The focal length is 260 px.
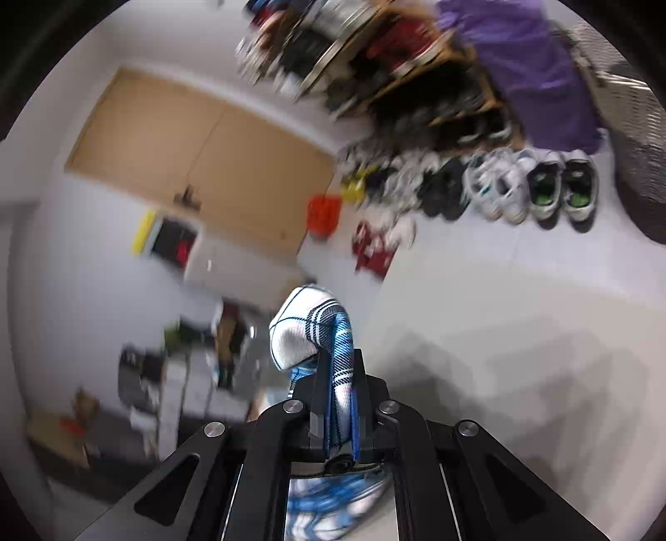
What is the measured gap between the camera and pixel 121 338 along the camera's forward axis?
1.321 metres

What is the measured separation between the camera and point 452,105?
21.27 inches

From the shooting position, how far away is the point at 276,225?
1.653 metres

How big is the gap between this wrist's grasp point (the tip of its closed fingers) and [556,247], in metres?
0.616

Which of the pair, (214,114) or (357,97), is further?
(214,114)

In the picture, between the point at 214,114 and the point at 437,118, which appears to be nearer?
the point at 437,118

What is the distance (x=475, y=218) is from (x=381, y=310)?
629mm

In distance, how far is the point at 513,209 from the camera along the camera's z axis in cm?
51.8

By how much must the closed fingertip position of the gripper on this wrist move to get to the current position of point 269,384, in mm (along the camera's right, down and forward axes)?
(-354, 441, 1069)

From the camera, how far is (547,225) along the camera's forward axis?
18.66 inches

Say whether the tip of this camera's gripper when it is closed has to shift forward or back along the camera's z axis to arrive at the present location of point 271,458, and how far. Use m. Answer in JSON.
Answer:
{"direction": "back", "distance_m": 0.073}

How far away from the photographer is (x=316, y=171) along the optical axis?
1.653 meters

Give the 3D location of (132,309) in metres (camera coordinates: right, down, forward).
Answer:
(-1.419, 0.141, 1.330)

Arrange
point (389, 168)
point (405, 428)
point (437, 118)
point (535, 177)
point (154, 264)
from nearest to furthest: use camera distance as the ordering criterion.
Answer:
point (405, 428)
point (535, 177)
point (437, 118)
point (389, 168)
point (154, 264)

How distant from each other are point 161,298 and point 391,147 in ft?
5.403

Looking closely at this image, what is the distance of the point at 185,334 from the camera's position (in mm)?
1333

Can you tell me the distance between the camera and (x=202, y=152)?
1.290 m

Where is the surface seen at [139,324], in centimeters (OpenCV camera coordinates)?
(-139.6, 24.7, 137.6)

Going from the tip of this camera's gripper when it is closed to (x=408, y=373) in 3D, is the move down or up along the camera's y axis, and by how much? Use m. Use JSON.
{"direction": "down", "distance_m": 0.031}

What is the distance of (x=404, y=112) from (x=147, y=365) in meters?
1.770

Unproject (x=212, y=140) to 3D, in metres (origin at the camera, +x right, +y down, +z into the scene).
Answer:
(-0.809, -0.944, 1.290)

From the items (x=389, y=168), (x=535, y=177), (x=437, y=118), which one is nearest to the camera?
(x=535, y=177)

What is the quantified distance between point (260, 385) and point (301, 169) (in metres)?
1.370

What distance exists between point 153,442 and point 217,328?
1030 mm

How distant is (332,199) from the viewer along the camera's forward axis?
4.733ft

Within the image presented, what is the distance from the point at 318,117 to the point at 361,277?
1034 millimetres

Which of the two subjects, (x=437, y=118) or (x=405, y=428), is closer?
(x=405, y=428)
